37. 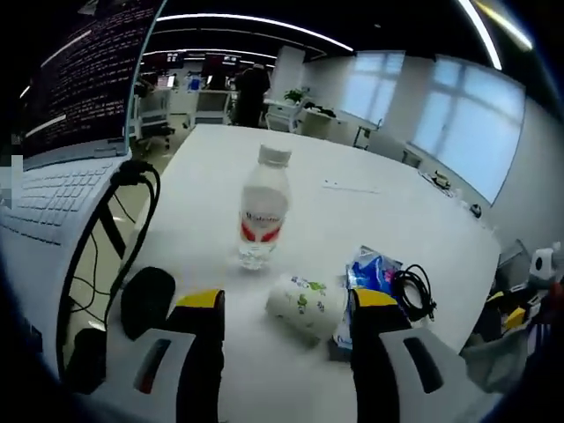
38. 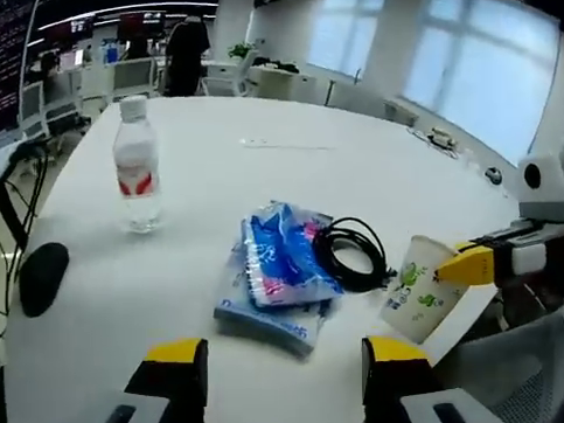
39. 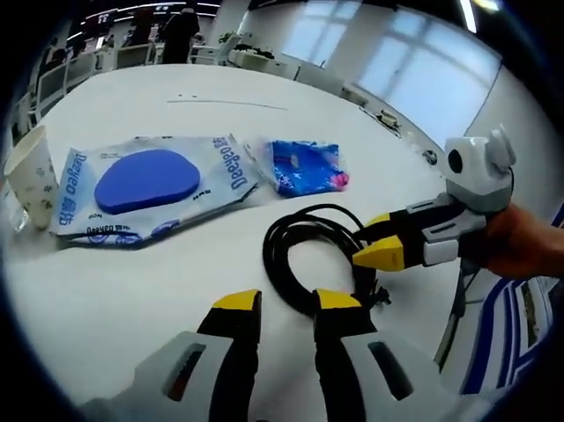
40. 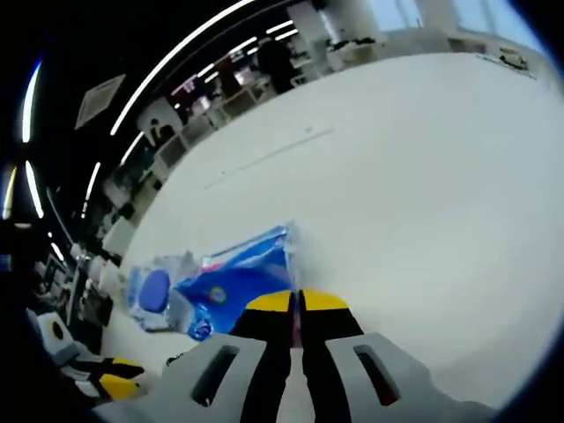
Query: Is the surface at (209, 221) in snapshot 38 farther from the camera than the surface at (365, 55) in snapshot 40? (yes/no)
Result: No.
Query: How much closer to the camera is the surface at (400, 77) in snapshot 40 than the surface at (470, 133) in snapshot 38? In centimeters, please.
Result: 154.3
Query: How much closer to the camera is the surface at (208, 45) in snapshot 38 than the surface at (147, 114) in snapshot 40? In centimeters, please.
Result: 60.8
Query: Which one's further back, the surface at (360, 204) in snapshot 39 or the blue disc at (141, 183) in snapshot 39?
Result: surface at (360, 204) in snapshot 39
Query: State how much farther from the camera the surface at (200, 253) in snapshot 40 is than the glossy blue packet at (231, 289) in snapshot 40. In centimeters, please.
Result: 8.9
